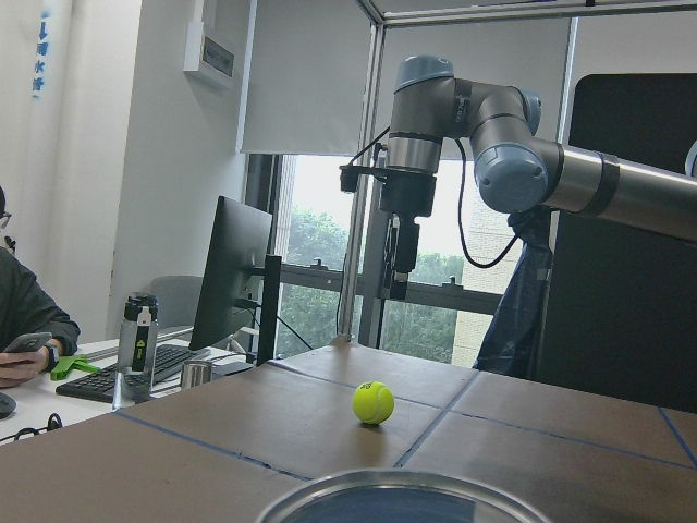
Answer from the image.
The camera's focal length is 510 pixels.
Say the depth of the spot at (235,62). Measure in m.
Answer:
about 2.79 m
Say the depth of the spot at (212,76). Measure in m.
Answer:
about 2.58 m
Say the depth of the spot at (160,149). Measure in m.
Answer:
about 2.40 m
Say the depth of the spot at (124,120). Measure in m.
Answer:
about 2.20 m
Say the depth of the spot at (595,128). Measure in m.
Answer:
about 2.21 m
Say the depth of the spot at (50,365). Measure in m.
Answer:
about 1.16 m
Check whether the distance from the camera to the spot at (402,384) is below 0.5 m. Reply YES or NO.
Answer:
NO
